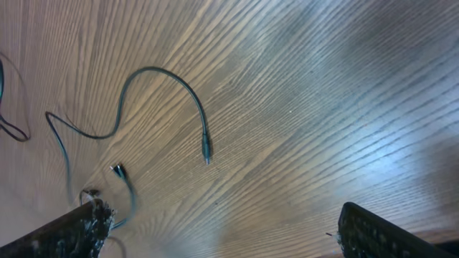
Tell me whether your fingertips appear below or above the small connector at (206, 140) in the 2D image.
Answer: The fingertips appear below the small connector at (206, 140) in the 2D image.
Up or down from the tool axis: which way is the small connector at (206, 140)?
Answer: It's down.
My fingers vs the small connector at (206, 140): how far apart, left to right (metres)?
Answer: Should be 0.031 metres left.
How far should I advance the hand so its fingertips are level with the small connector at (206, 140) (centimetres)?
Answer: Close to 21.3 centimetres.
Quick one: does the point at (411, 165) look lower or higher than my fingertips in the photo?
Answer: In the photo, the point at (411, 165) appears higher than the fingertips.
